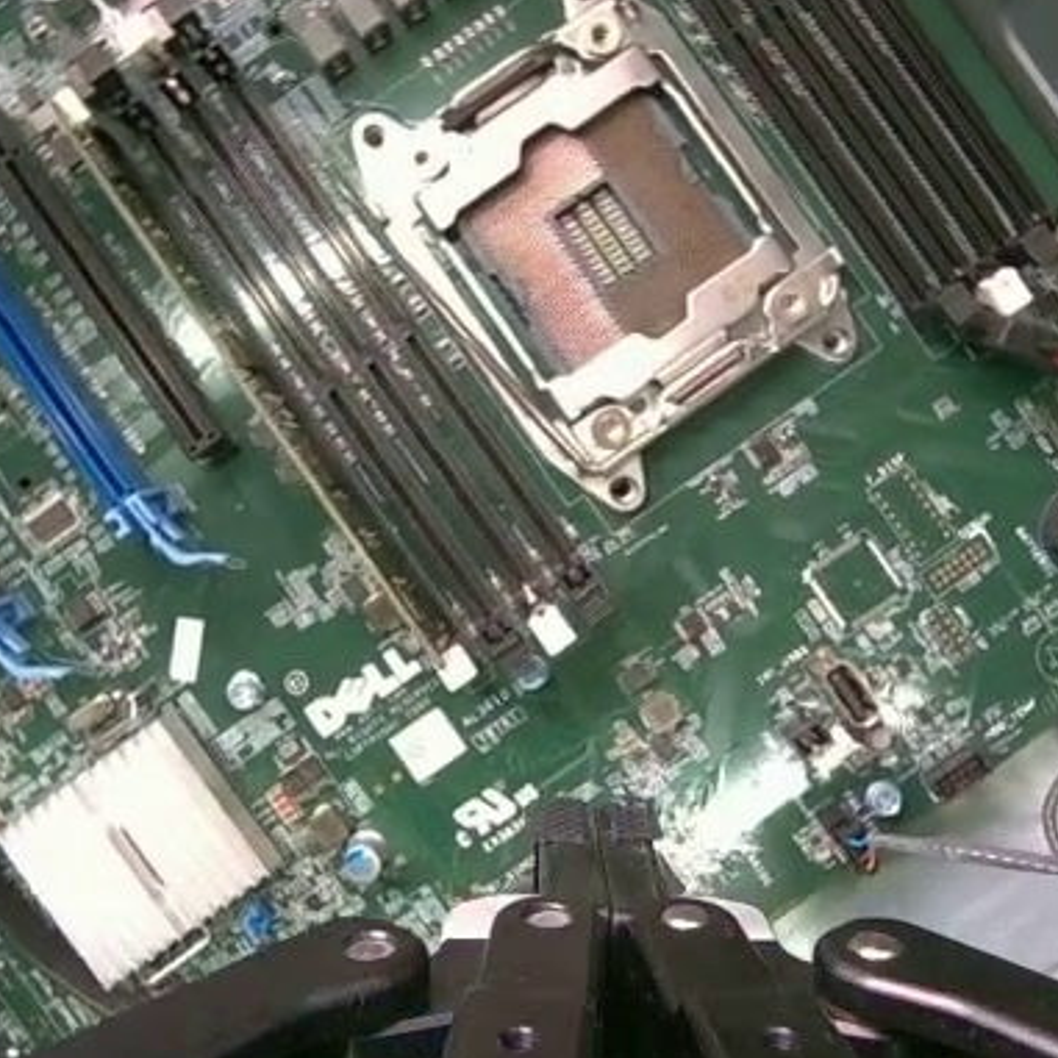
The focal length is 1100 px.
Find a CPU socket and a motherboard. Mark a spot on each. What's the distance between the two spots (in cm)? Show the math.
CPU socket: at (612, 251), depth ≈ 23.7 cm
Motherboard: at (323, 376), depth ≈ 23.6 cm
Difference in the image plane ≈ 6.8 cm
Depth difference = 23.7 - 23.6 = 0.1 cm
Straight-line distance = √(difference in the image plane² + depth difference²) = √(6.8² + 0.1²) = 6.8 cm
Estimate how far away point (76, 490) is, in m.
0.240
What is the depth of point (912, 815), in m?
0.238
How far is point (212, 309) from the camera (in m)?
0.236
